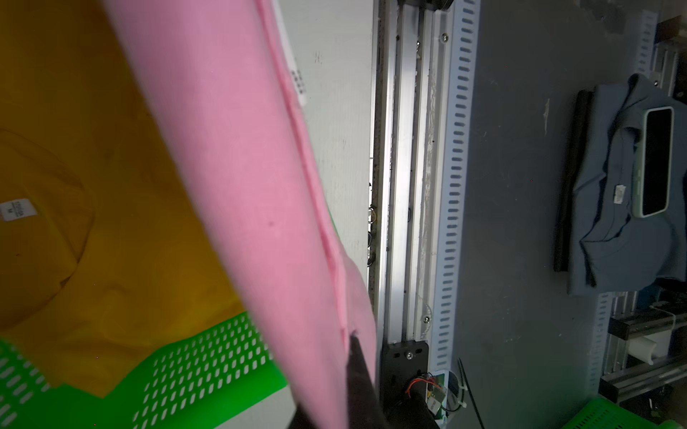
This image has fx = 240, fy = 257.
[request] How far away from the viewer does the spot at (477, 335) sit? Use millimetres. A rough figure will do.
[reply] 384
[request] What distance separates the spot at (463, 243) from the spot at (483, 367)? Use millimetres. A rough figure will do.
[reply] 208
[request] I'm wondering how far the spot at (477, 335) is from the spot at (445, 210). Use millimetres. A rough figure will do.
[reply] 204
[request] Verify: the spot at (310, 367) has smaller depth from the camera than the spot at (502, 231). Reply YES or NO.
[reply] YES
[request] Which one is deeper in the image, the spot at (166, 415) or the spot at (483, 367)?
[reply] spot at (483, 367)
